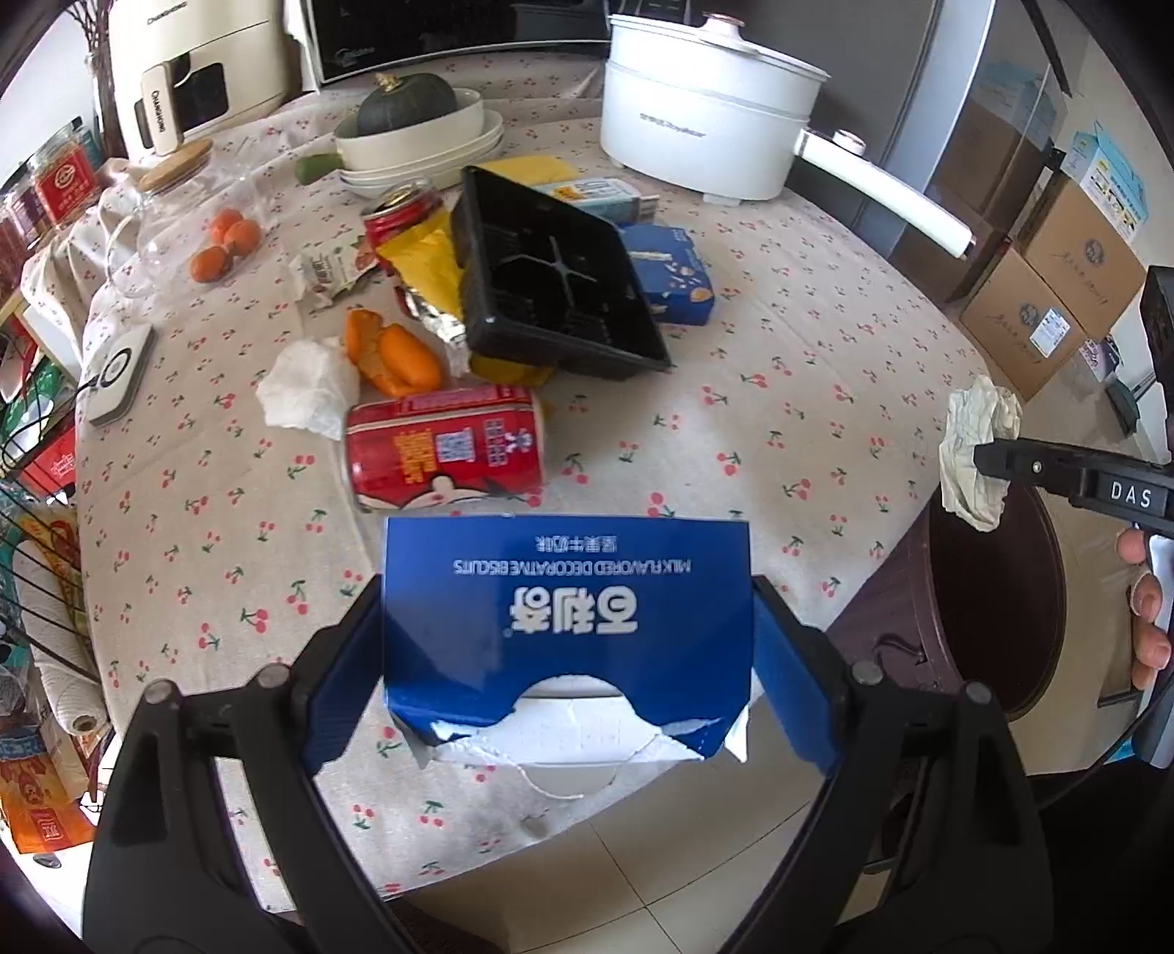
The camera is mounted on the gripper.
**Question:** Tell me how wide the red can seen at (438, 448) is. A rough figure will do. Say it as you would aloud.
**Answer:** Five centimetres

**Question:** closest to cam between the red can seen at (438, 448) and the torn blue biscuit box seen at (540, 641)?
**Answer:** The torn blue biscuit box

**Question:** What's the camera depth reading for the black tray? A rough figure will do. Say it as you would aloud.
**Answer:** Twenty-one centimetres

